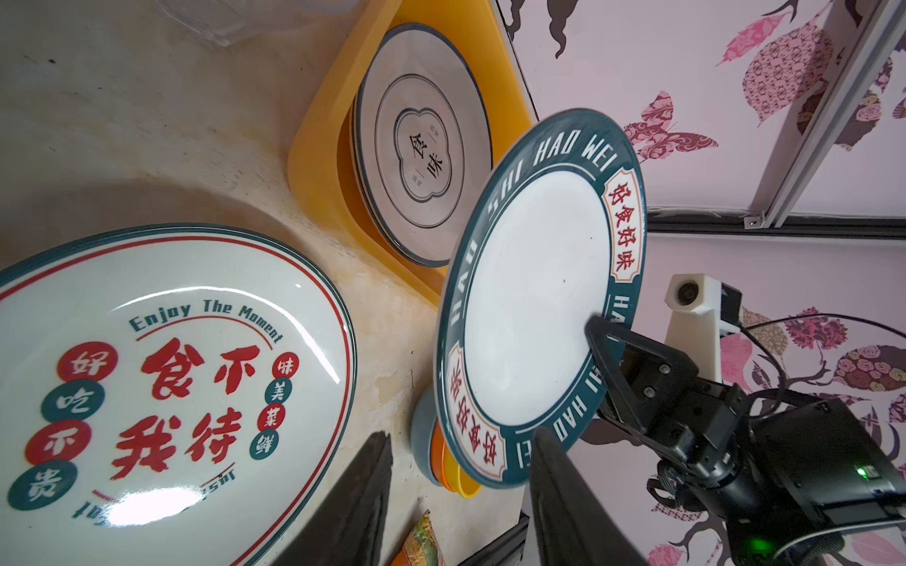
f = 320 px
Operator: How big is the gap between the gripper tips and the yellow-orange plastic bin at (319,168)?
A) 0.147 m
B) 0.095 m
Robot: A
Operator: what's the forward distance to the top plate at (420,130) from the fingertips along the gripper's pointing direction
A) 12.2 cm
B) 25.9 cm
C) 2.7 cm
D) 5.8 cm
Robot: B
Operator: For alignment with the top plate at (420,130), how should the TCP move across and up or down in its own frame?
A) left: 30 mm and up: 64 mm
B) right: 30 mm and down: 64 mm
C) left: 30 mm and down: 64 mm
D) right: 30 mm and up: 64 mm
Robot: A
